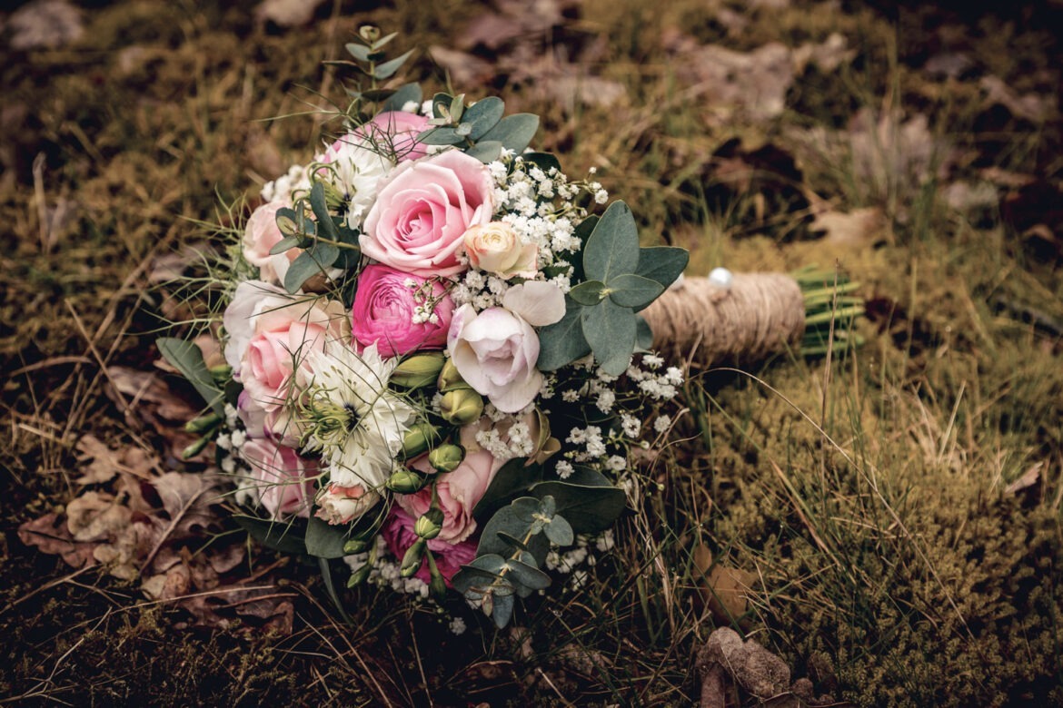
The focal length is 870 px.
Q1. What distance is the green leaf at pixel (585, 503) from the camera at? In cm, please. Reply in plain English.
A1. The picture puts the green leaf at pixel (585, 503) at a depth of 43.5cm.

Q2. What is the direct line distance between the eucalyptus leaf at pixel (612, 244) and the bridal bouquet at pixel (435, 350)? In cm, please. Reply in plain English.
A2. A string stretched from the eucalyptus leaf at pixel (612, 244) to the bridal bouquet at pixel (435, 350) would measure 10.2cm.

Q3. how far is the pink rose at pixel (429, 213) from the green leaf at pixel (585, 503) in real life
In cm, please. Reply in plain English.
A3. Going straight from the green leaf at pixel (585, 503) to the pink rose at pixel (429, 213) covers 16.4cm.

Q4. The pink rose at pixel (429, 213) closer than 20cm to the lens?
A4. No

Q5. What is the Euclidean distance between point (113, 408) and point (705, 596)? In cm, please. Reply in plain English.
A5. The actual distance between point (113, 408) and point (705, 596) is close to 41.1cm.

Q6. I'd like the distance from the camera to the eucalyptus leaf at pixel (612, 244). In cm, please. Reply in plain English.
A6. Looking through the camera, the eucalyptus leaf at pixel (612, 244) is about 41.8cm away.

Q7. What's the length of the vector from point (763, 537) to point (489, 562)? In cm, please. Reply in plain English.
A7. Between point (763, 537) and point (489, 562), the distance is 19.0cm.

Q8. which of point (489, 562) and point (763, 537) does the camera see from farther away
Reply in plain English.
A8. Of point (489, 562) and point (763, 537), the one farther from the camera is point (763, 537).

